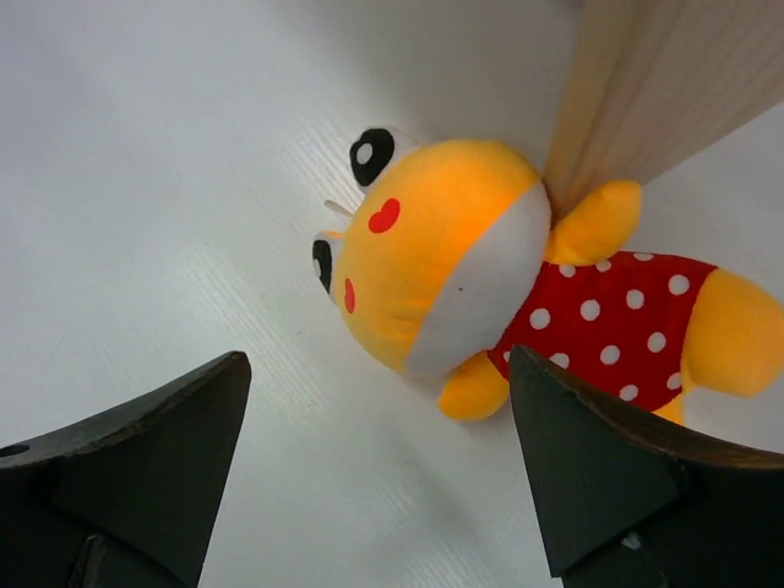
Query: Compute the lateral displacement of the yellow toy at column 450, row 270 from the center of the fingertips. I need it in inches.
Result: Right by 1 inch
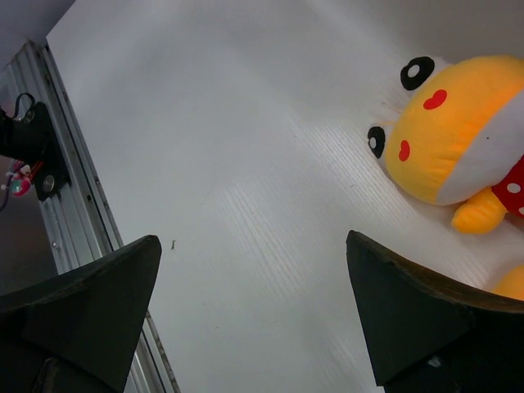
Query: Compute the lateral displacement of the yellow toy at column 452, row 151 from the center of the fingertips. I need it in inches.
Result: Right by 5 inches
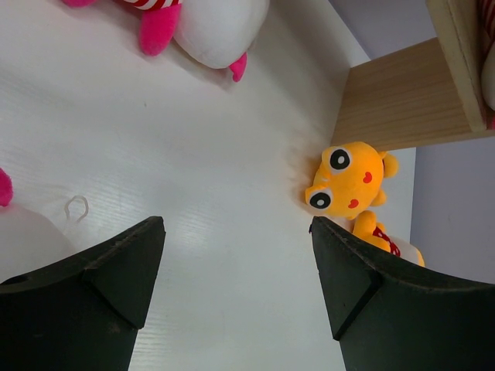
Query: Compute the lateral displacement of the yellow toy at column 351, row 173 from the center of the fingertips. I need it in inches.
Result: Right by 6 inches
